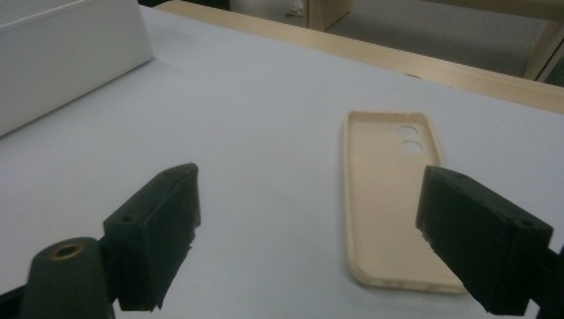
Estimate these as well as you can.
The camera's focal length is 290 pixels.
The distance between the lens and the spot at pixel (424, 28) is 190.6 cm.
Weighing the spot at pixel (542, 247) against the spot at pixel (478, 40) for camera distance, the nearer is the spot at pixel (542, 247).
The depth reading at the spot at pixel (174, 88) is 35.0 cm.
